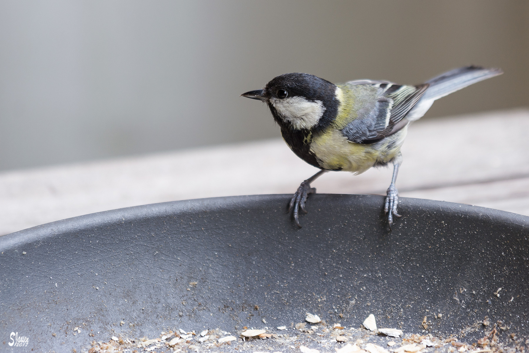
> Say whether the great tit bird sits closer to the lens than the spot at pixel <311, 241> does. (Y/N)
N.
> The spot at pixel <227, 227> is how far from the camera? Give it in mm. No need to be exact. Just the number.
304
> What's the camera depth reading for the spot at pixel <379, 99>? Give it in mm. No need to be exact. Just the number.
388
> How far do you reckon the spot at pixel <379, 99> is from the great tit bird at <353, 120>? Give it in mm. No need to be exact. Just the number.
33
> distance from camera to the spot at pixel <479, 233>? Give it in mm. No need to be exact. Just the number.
285
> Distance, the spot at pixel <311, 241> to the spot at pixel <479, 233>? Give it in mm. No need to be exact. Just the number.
66
